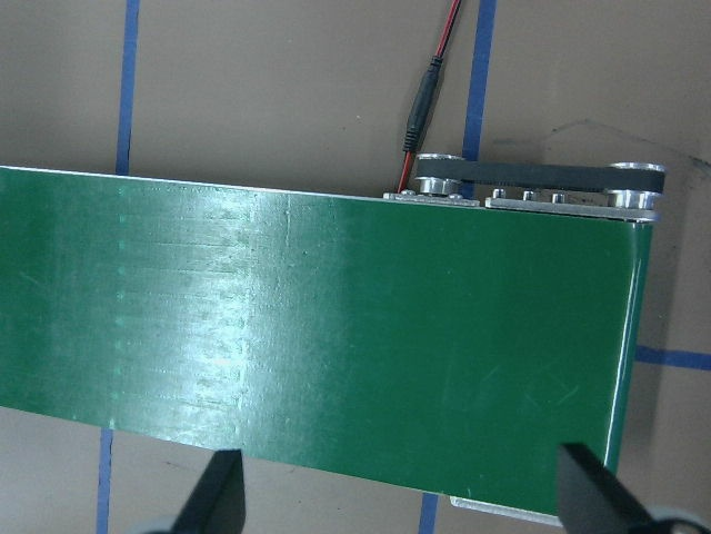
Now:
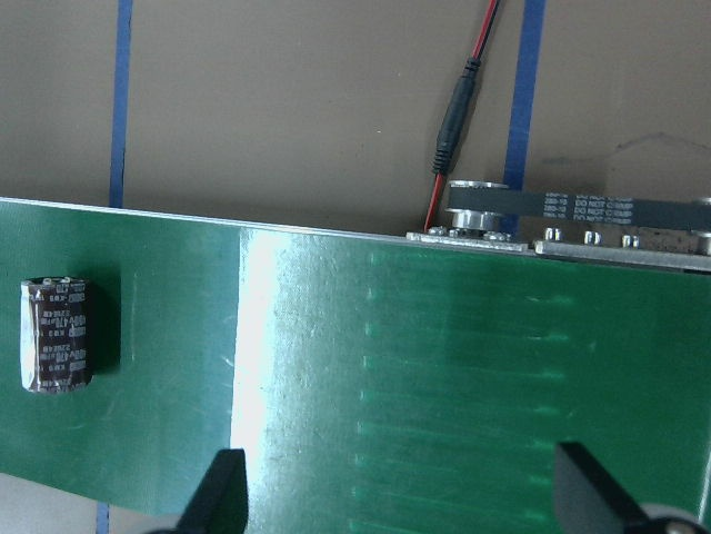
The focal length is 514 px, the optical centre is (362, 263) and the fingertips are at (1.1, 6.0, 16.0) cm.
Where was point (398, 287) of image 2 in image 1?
[375, 236]
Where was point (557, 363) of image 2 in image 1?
[499, 292]
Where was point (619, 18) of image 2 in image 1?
[553, 27]
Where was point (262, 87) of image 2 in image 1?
[257, 77]
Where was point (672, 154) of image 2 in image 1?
[596, 136]
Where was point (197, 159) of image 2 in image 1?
[197, 136]
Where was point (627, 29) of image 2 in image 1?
[559, 36]
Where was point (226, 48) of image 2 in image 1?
[224, 43]
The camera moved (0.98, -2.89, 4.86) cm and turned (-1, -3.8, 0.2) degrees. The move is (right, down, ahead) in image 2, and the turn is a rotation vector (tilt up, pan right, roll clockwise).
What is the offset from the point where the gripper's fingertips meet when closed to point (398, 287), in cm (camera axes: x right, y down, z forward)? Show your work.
Match in image 1: (375, 236)
Lens distortion: small
Without the rotation = (375, 236) rotated by (1, 3.8, -0.2) degrees = (409, 227)
Disparity in y = 227 − 287 = -60 px
Pixels from centre = 227 − 263 = -36 px
Depth = (focal length × move down − pixels from centre × move ahead) ÷ disparity = (514 × (-2.89) − (-36) × 4.86) ÷ (-60) = (-1485.46 − (-174.96)) ÷ (-60) = -1310.5 ÷ (-60) = 21.8 cm
Right of the camera = (x − centre x) × depth ÷ focal length = (398 − 362) × 21.8 ÷ 514 = 1.5 cm
Down from the camera = (y − centre y) × depth ÷ focal length = (287 − 263) × 21.8 ÷ 514 = 1.0 cm
Offset = (right, down, depth) − fingertips = (1.5, 1.0, 21.8) − (1.1, 6.0, 16.0) = (0.4, -5.0, 5.8) cm
Would closing now pinch that exact spot? no
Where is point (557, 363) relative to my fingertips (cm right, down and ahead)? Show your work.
Match in image 1: (499, 292)
Lens distortion: small
Without the rotation = (499, 292) rotated by (1, 3.8, -0.2) degrees = (536, 283)
Disparity in y = 283 − 363 = -80 px
Pixels from centre = 283 − 263 = 20 px
Depth = (focal length × move down − pixels from centre × move ahead) ÷ disparity = (514 × (-2.89) − 20 × 4.86) ÷ (-80) = (-1485.46 − 97.2) ÷ (-80) = -1582.66 ÷ (-80) = 19.8 cm
Right of the camera = (x − centre x) × depth ÷ focal length = (557 − 362) × 19.8 ÷ 514 = 7.5 cm
Down from the camera = (y − centre y) × depth ÷ focal length = (363 − 263) × 19.8 ÷ 514 = 3.9 cm
Offset = (right, down, depth) − fingertips = (7.5, 3.9, 19.8) − (1.1, 6.0, 16.0) = (6.4, -2.1, 3.8) cm
Would closing now pinch that exact spot? no
